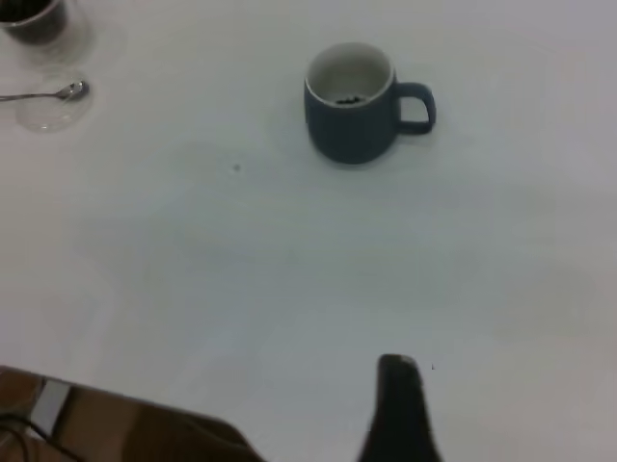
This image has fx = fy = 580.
proximity winner the point at (147, 156) vs the point at (533, 423) = point at (533, 423)
the point at (393, 40) camera range (centimetres) = 64.0
distance camera to the point at (482, 356) (centimetres) = 47.3
the point at (308, 339) observed depth (centimetres) = 49.7
nearer of the point at (436, 96) and the point at (387, 331) = point at (387, 331)
the point at (393, 40) to the point at (308, 339) straight line (centimetres) = 34.6
